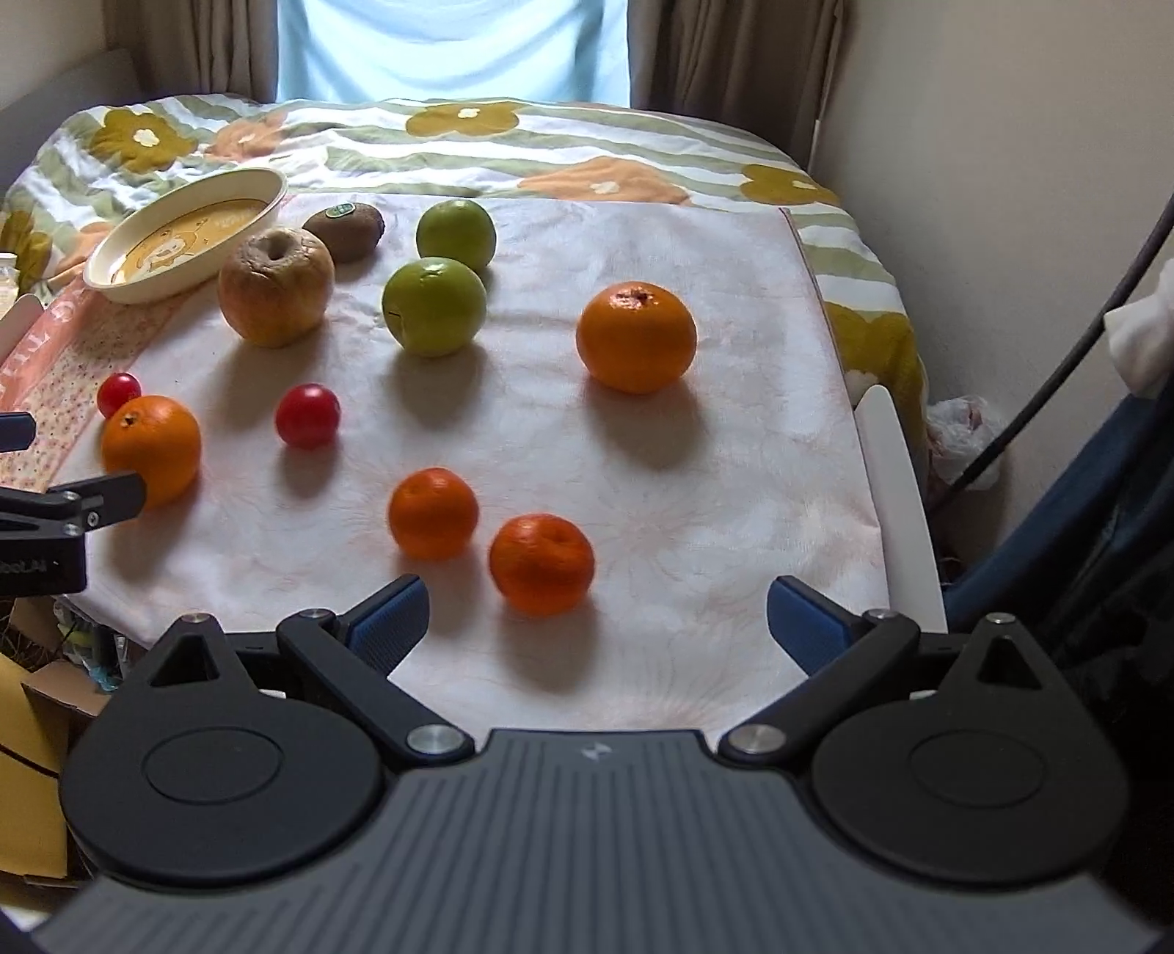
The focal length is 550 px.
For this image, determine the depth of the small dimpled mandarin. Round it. I'd say 0.19 metres.
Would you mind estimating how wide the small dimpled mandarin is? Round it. Roughly 0.04 metres.
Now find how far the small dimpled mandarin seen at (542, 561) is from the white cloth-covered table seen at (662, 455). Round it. Roughly 0.09 metres in a straight line.
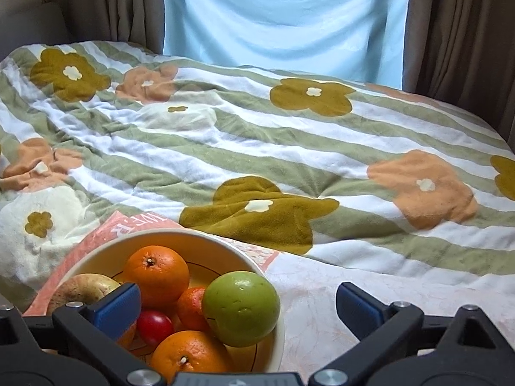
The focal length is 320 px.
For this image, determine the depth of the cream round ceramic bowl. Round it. I'd say 0.21 metres.
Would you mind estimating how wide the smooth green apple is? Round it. Roughly 0.05 metres.
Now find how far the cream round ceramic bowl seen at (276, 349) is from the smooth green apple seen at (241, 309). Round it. Roughly 0.04 metres in a straight line.
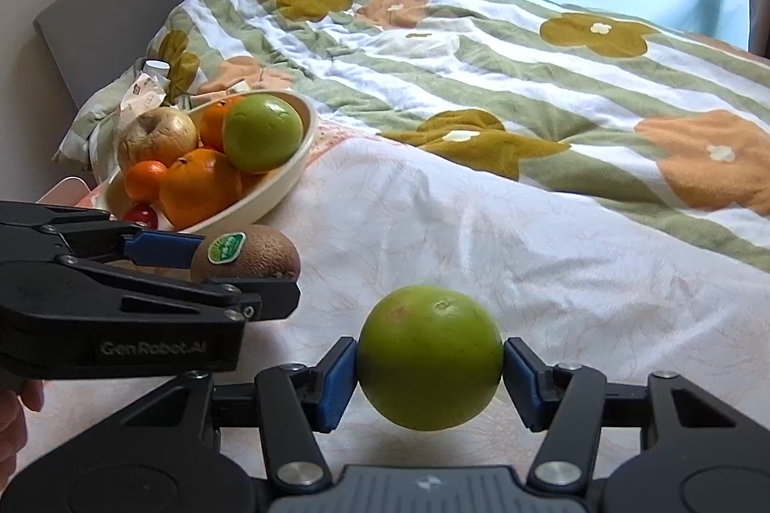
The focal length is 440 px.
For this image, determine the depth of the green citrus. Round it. I'd say 0.12 metres.
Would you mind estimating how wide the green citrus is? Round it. Roughly 0.04 metres.
